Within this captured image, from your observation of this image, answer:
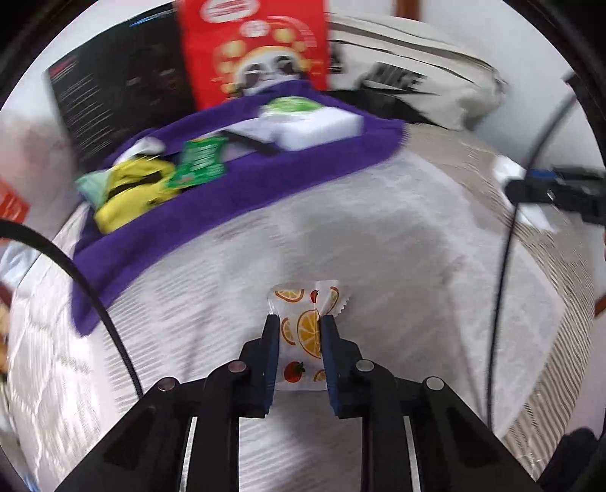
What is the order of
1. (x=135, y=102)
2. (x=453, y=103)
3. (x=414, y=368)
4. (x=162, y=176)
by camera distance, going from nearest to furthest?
(x=414, y=368) < (x=162, y=176) < (x=135, y=102) < (x=453, y=103)

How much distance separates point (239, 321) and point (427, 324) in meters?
0.113

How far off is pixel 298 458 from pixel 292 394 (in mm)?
36

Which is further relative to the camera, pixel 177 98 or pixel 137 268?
pixel 177 98

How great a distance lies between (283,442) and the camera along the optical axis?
0.299 ft

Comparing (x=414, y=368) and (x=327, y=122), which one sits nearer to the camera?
(x=414, y=368)

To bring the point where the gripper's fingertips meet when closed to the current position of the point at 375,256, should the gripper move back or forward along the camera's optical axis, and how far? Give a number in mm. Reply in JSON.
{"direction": "forward", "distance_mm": 23}

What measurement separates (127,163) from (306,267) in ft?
0.700

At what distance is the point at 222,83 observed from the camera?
0.255m

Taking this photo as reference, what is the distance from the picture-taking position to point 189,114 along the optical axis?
273mm

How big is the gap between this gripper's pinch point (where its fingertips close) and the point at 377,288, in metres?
0.053

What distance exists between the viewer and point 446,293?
5.26 inches

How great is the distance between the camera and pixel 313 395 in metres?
0.106

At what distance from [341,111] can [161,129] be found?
24.3 centimetres

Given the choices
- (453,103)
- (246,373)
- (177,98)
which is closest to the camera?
(246,373)

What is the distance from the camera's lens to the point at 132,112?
0.215 m

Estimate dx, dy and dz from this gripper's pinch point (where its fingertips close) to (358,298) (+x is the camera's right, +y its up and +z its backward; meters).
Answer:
(0.036, 0.013, -0.006)

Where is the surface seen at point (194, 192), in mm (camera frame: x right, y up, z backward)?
(-76, 50, -151)

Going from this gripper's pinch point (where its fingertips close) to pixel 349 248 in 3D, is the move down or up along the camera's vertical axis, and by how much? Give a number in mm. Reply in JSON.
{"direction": "up", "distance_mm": 45}

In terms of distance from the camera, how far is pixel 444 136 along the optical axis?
11.40 inches

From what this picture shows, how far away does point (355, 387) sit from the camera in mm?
65

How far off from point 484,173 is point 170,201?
0.368 m

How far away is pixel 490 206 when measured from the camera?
0.189 meters

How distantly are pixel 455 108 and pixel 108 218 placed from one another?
0.526 m

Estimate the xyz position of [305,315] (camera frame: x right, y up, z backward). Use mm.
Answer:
(3, -28, -119)

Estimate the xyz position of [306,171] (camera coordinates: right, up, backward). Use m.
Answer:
(0.006, 0.079, -0.191)

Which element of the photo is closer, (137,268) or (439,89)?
(137,268)
